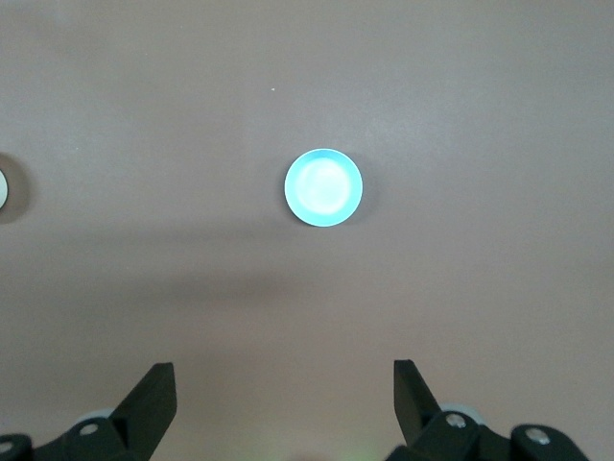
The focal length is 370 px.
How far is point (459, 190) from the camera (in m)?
0.609
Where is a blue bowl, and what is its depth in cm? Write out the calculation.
Position in the image: (324, 187)
Edges: (284, 188), (363, 188)
Span in the image = 363 - 284 = 79 px
Physical span ≈ 12.4 cm
Depth = focal length × physical span / span in the image = 370 × 12.4 / 79 = 58.1 cm
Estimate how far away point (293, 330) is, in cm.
65.3
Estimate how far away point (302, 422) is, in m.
0.681
